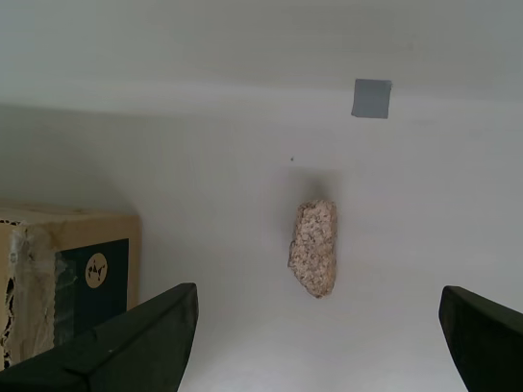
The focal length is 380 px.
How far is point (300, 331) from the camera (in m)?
0.277
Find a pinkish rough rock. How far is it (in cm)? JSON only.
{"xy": [313, 245], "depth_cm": 23.8}
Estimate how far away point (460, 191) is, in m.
0.257
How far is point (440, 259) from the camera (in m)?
0.262
